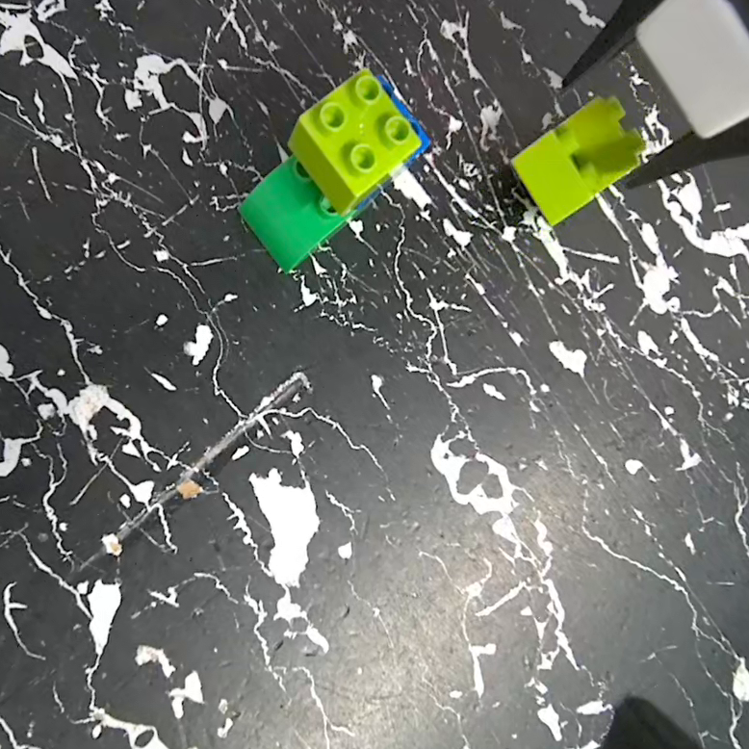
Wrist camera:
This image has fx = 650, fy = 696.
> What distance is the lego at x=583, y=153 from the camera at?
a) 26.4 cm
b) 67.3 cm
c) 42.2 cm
a
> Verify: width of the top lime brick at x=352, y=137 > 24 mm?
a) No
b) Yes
b
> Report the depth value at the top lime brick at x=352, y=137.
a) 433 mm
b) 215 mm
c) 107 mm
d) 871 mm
b
